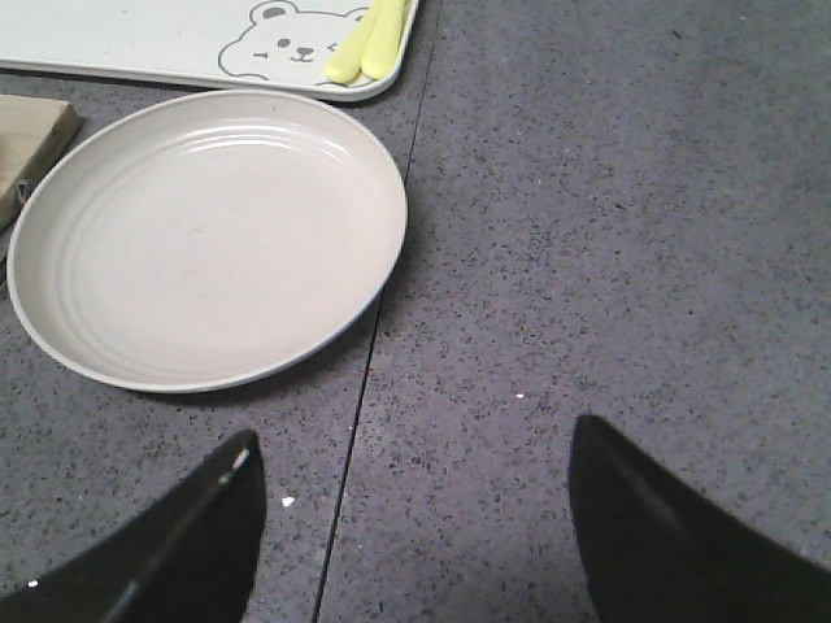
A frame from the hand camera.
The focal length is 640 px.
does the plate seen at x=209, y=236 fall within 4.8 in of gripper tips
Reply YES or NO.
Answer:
NO
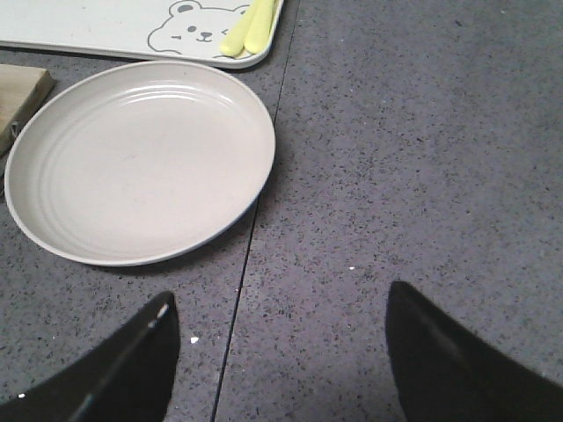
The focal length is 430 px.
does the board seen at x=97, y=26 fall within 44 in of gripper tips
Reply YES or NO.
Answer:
YES
